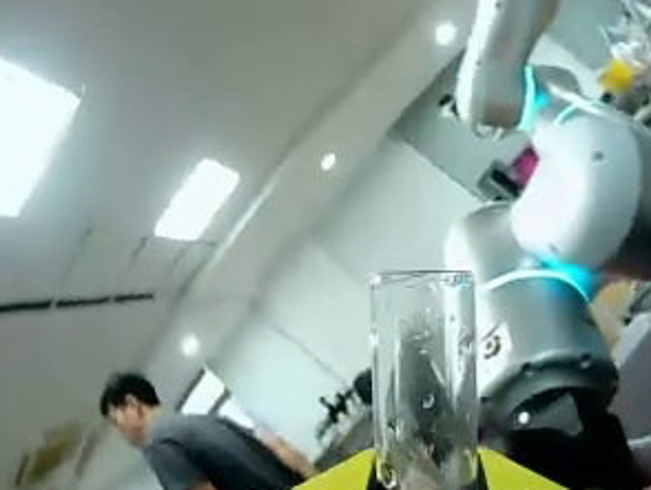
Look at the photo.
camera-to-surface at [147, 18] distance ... 6 ft
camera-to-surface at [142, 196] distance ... 9 ft
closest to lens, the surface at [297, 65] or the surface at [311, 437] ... The surface at [297, 65]
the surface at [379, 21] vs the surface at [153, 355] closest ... The surface at [379, 21]
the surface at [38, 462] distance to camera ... 11 ft
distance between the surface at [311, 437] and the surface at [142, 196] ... 12 ft
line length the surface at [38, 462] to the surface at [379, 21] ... 15 ft
